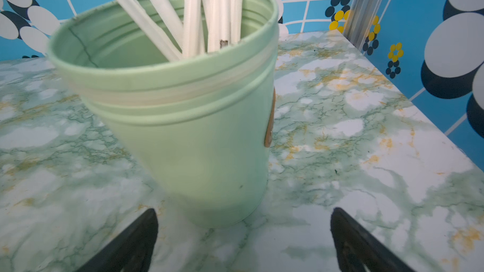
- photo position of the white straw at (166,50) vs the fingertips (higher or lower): higher
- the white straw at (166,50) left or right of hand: left
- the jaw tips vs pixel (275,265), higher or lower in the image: higher
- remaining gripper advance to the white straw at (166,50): 52 millimetres
